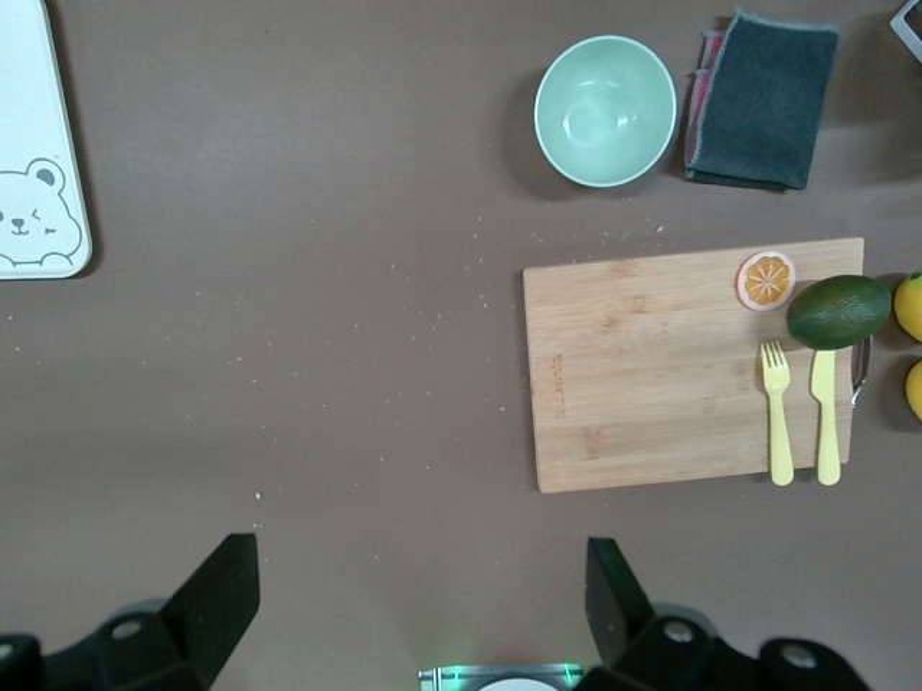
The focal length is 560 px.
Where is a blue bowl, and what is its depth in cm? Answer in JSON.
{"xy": [607, 94], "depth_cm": 49.2}
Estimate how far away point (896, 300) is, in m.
0.545
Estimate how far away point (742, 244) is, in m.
0.545
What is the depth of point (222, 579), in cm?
12.7
